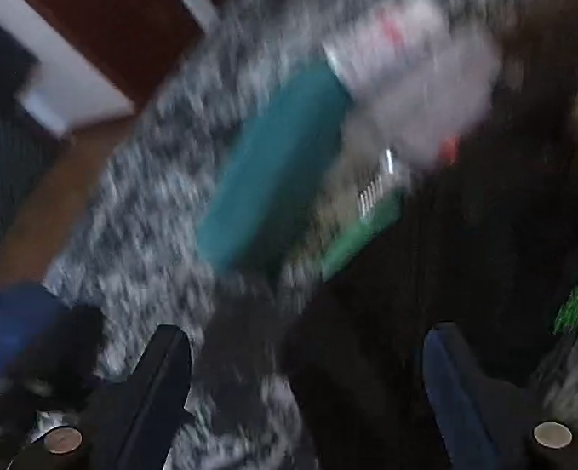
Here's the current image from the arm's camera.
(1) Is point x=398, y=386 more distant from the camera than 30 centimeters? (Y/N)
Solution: N.
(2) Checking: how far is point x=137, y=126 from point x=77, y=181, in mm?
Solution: Somewhere around 1715 millimeters.
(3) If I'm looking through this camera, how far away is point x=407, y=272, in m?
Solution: It's about 0.215 meters away.
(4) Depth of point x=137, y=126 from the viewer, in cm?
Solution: 57.3 centimeters, roughly.
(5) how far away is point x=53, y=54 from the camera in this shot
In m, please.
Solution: The depth is 1.848 meters.
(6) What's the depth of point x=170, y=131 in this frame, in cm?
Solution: The depth is 50.7 centimeters.
